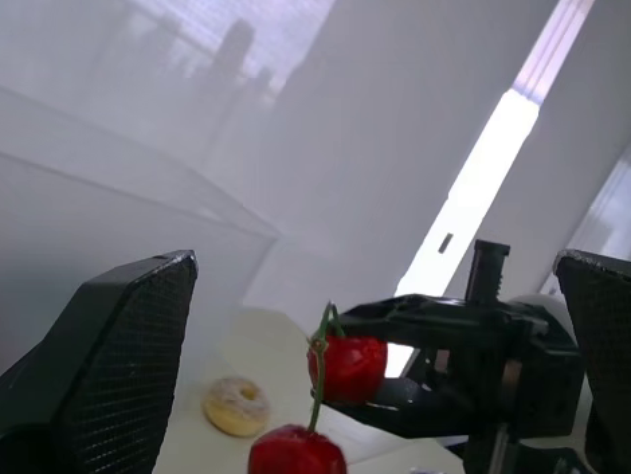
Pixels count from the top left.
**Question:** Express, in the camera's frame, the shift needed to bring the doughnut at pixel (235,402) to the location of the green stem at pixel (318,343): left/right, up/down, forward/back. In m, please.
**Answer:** right: 0.098; up: 0.145; back: 0.378

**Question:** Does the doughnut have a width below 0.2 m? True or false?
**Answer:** True.

